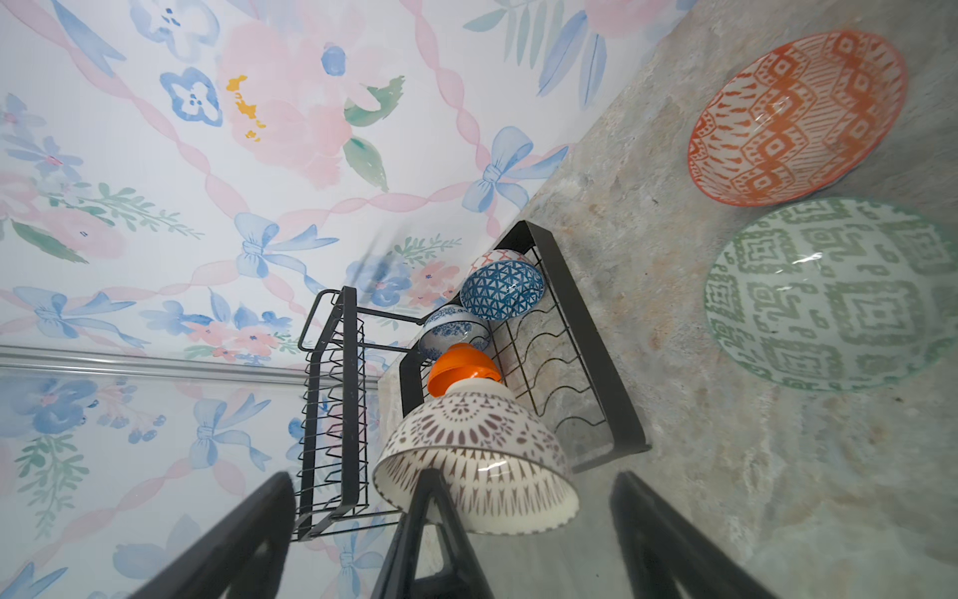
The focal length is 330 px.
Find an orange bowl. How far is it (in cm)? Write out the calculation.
Location: (464, 363)
Edge pixels: (429, 374), (491, 359)
Size in the image = √((491 - 429)² + (374 - 359)²) = 64 px
True size ≈ 9.1 cm
Distance = focal length · true size / size in the image = 330 · 9.1 / 64 = 46.9 cm
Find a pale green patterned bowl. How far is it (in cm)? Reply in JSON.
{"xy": [833, 281], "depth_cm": 24.4}
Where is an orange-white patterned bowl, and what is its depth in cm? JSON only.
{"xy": [806, 111], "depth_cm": 26.8}
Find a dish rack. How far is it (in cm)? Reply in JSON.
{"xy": [550, 354], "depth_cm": 45.9}
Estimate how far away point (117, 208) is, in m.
0.473
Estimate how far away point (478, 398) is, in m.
0.170
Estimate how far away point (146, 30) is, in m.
0.337
